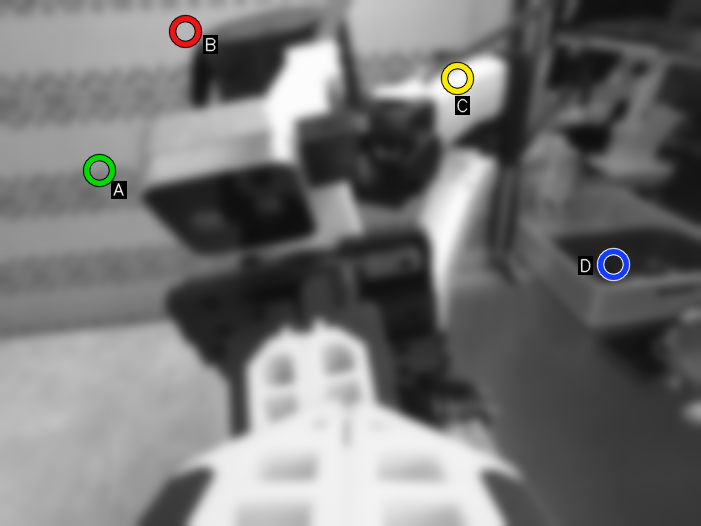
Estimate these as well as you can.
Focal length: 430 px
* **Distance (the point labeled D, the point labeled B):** 77 cm
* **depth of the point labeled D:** 75 cm
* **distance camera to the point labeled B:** 56 cm
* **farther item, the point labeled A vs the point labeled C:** The point labeled A
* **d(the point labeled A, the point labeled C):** 54 cm
